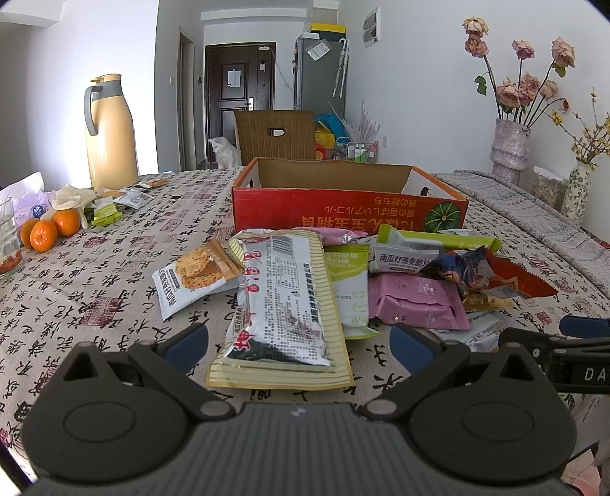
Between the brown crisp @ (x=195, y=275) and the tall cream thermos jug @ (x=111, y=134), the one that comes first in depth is the brown crisp.
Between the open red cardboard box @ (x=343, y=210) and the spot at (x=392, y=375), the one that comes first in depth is the spot at (x=392, y=375).
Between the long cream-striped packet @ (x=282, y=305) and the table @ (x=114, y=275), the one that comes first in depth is the long cream-striped packet.
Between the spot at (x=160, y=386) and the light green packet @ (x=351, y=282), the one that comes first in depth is the spot at (x=160, y=386).
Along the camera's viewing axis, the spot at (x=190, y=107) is 353.5 cm out.
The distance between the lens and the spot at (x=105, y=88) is 49.4 cm.
